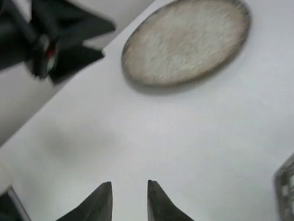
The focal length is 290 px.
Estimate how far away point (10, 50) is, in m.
0.303
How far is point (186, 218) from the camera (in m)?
0.095
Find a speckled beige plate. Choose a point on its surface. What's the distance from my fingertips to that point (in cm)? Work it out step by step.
Where the fingertips would meet: at (129, 188), depth ≈ 14.9 cm
Speckled beige plate: at (186, 39), depth ≈ 59.9 cm
Ahead = object depth - fingertip depth = 59.9 - 14.9 = 45.0 cm
Right of the fingertips ≈ 10.2 cm
Down from the fingertips ≈ -25.1 cm
Distance = √(ahead² + right² + down²) = √(45.0² + 10.2² + (-25.1)²) = 52.5 cm
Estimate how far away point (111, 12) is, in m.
0.731
